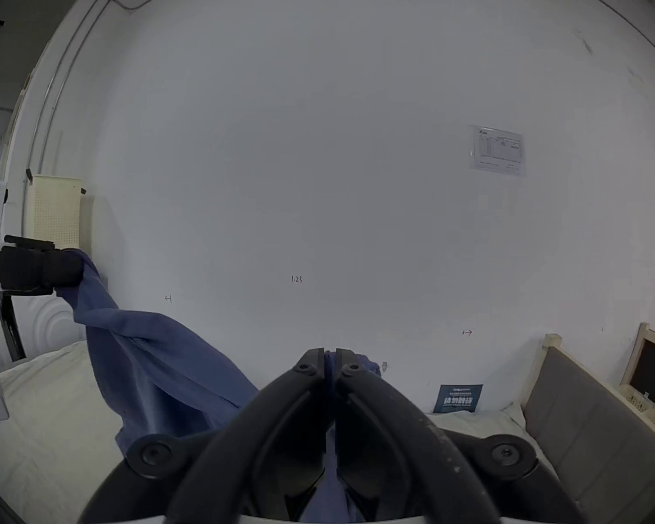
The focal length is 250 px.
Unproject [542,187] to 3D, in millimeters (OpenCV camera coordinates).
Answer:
(772, -254, 633)

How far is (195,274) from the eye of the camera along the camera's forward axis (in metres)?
0.948

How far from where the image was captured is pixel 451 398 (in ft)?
2.566

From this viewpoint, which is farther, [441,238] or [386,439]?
[441,238]

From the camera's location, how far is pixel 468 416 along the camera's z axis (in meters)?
0.714

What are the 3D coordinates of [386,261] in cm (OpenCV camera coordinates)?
(19.2, 0.0, 78.5)

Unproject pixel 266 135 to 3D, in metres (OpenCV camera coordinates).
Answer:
(-0.228, -0.465, 0.815)

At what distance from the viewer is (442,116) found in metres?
0.683

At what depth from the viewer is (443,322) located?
76.7 centimetres

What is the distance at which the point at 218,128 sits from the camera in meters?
0.852

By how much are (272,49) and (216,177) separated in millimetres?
602

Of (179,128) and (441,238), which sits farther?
(179,128)

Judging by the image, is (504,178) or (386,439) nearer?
(386,439)

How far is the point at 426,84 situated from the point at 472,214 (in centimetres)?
49.2

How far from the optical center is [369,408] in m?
0.068

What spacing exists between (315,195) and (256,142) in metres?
0.318

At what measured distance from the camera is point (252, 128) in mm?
823

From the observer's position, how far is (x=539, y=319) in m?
0.685

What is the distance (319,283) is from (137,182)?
1.077m

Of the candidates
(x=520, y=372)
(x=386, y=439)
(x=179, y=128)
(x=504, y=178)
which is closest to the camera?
(x=386, y=439)

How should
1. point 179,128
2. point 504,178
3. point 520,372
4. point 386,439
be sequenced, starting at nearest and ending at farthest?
point 386,439, point 504,178, point 520,372, point 179,128

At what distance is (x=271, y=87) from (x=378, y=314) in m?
0.940

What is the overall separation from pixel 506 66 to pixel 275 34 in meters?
0.990
